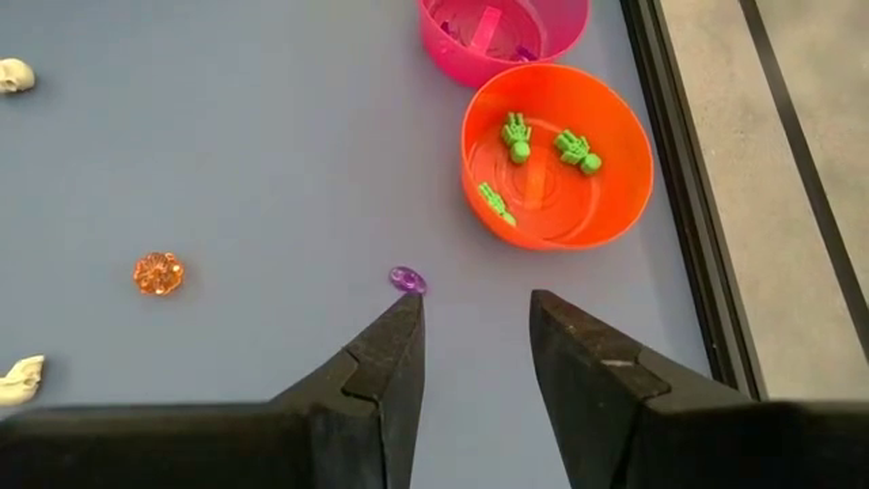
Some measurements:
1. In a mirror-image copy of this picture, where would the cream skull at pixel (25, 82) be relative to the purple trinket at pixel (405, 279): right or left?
Right.
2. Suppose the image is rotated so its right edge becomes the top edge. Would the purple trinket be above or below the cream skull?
Above.
